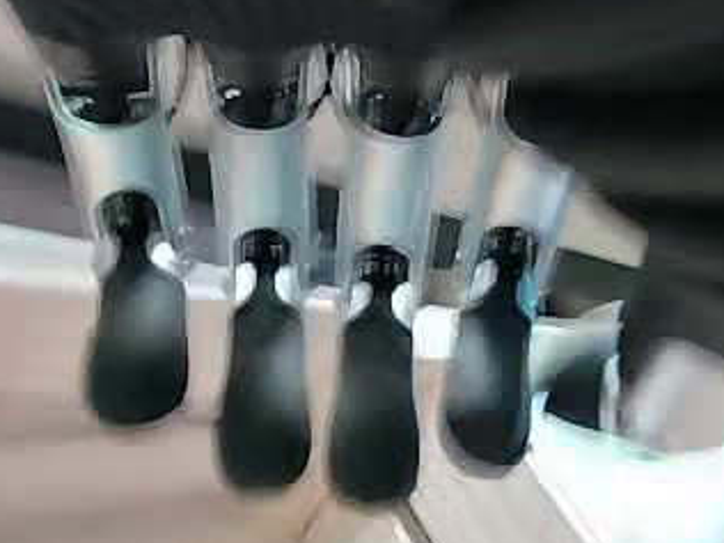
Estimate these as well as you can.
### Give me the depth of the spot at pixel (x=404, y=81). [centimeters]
12 cm

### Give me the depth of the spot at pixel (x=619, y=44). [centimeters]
6 cm

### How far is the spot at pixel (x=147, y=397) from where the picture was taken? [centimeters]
10 cm

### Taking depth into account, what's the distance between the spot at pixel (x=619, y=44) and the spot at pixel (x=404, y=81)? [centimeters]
6 cm

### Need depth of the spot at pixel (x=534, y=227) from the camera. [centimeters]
13 cm

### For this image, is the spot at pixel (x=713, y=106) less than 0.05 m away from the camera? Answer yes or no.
no

